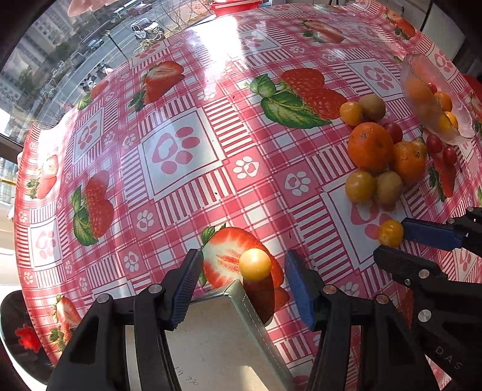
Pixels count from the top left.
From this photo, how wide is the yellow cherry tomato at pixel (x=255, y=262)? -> 2.1 centimetres
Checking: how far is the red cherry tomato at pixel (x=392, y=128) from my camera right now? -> 11.2 centimetres
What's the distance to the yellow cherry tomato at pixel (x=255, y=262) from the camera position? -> 11.1 centimetres
